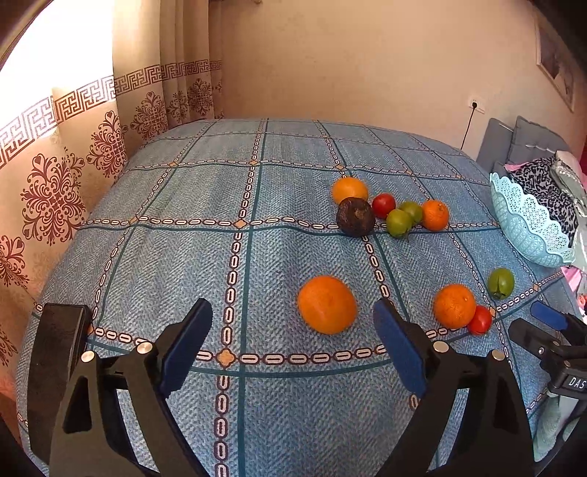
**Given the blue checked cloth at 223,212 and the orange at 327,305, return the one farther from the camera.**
The blue checked cloth

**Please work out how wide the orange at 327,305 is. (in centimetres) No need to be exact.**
4 centimetres

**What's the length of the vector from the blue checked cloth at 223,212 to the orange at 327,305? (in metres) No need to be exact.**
0.15 metres

